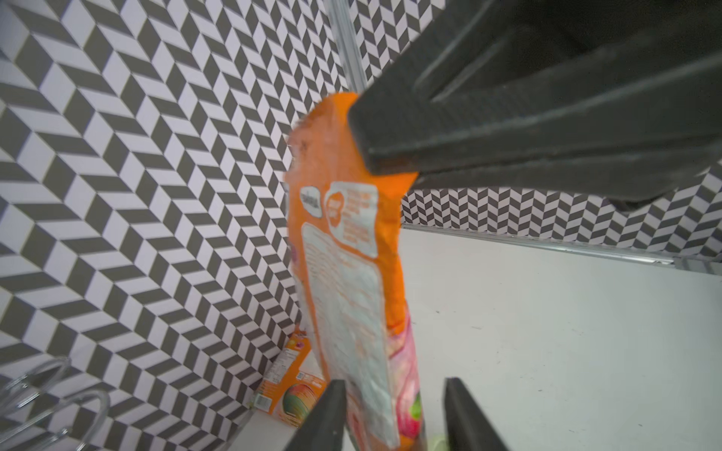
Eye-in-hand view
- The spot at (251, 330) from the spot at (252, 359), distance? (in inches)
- About 2 in.
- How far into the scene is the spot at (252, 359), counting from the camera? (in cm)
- About 45 cm.
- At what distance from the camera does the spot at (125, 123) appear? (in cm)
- About 28 cm.
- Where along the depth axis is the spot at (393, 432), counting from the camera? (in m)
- About 0.08 m.
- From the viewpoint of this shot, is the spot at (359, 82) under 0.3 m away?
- Nope.
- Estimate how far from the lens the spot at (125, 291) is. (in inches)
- About 12 in.
